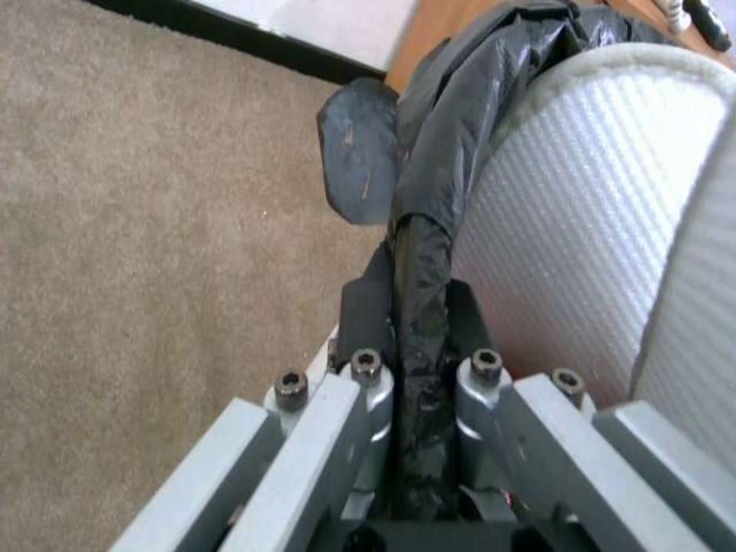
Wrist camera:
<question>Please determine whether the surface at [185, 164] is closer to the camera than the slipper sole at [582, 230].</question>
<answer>no</answer>
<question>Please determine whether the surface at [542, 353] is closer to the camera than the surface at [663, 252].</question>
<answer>no</answer>
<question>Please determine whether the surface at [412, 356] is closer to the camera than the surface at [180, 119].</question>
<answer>yes</answer>
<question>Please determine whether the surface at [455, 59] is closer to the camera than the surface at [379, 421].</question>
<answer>no</answer>
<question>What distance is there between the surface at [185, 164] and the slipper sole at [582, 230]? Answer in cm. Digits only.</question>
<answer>59.4</answer>
